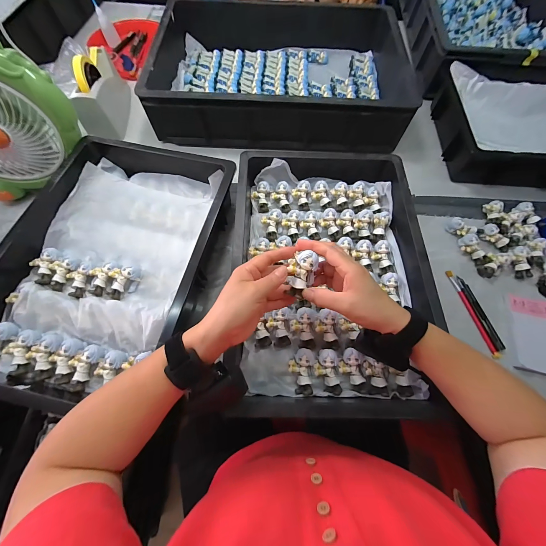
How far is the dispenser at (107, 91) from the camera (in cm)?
58.5
